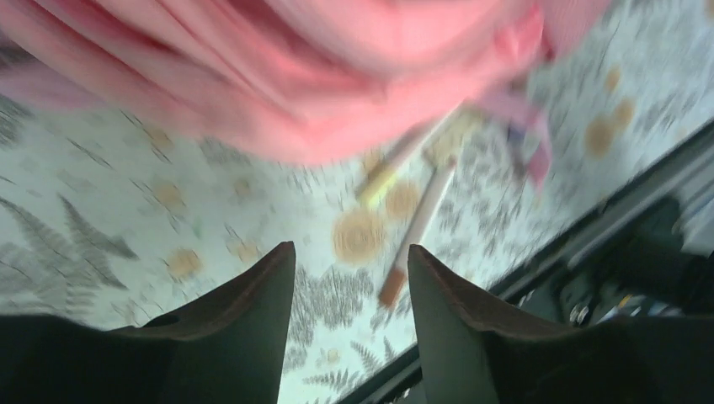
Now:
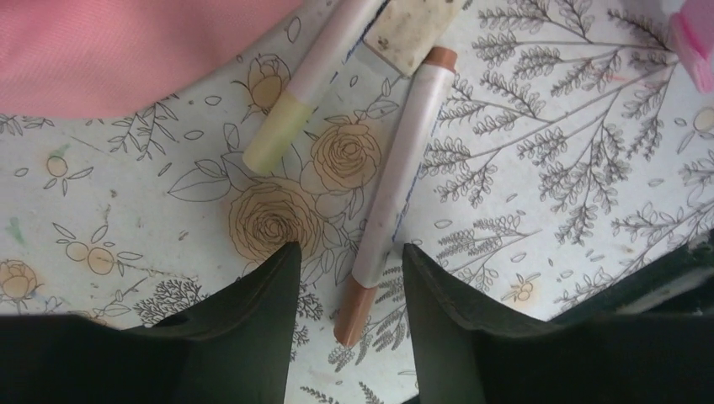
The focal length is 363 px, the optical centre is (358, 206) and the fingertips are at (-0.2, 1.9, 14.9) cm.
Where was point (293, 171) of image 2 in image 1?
[375, 207]
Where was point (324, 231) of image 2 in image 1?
[383, 241]
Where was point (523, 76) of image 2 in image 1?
[477, 174]
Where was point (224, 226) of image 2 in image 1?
[331, 235]
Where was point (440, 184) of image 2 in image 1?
[440, 221]
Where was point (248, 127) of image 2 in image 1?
[359, 182]
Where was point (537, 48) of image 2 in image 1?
[483, 162]
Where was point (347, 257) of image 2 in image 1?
[392, 257]
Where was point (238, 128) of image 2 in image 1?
[353, 181]
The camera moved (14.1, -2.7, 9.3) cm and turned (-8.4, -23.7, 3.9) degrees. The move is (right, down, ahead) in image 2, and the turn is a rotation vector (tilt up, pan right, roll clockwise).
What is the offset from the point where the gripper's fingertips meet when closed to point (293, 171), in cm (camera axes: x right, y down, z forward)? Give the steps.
Same point in image 1: (375, 207)
Lens distortion: small
Corrected for the turn = (375, 207) rotated by (8.4, 23.7, -3.9) degrees = (537, 143)
Parallax in x = 537 - 293 = 244 px
Pixels from centre = 537 - 358 = 179 px
Depth = (focal length × move right - pixels from centre × move ahead) / parallax = (363 × 14.1 - 179 × 9.3) / 244 = (5118.3 - 1664.7) / 244 = 3453.6 / 244 = 14.2 cm
Right of the camera = (x - centre x) × depth / focal length = (293 - 358) × 14.2 / 363 = -2.5 cm
Down from the camera = (y - centre y) × depth / focal length = (171 - 206) × 14.2 / 363 = -1.4 cm
From the fingertips = (right, down, depth) - fingertips = (-2.5, -1.4, 14.2) - (-0.2, 1.9, 14.9) = (-2.3, -3.3, -0.7) cm
Between the fingers? no
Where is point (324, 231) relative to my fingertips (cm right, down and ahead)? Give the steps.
Same point in image 1: (383, 241)
Lens distortion: small
Corrected for the turn = (383, 241) rotated by (8.4, 23.7, -3.9) degrees = (549, 180)
Parallax in x = 549 - 324 = 225 px
Pixels from centre = 549 - 358 = 191 px
Depth = (focal length × move right - pixels from centre × move ahead) / parallax = (363 × 14.1 - 191 × 9.3) / 225 = (5118.3 - 1776.3) / 225 = 3342 / 225 = 14.9 cm
Right of the camera = (x - centre x) × depth / focal length = (324 - 358) × 14.9 / 363 = -1.4 cm
Down from the camera = (y - centre y) × depth / focal length = (231 - 206) × 14.9 / 363 = 1.0 cm
From the fingertips = (right, down, depth) - fingertips = (-1.4, 1.0, 14.9) - (-0.2, 1.9, 14.9) = (-1.2, -0.9, 0.0) cm
Between the fingers? maybe
